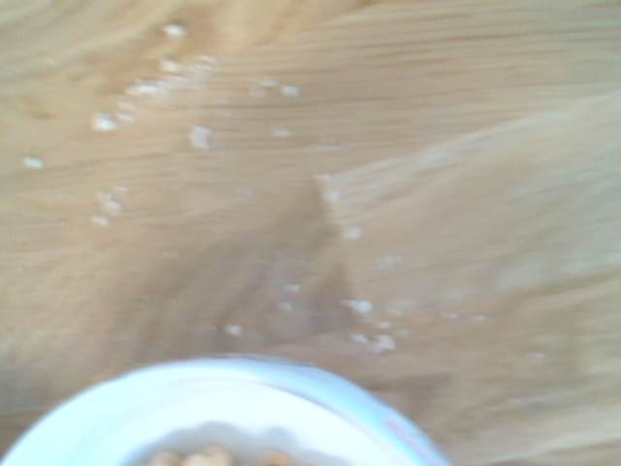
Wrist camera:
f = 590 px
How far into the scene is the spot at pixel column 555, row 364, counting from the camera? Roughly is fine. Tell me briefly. About 18 centimetres.
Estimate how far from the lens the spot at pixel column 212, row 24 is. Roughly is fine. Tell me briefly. Looks like 21 centimetres.
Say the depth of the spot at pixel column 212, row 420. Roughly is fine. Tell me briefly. Around 18 centimetres.
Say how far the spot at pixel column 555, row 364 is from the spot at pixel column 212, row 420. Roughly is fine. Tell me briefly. The distance is about 11 centimetres.
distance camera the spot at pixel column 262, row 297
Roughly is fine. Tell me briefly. The spot at pixel column 262, row 297 sits about 20 centimetres away.
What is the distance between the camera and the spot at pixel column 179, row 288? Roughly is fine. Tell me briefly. 21 centimetres, roughly.
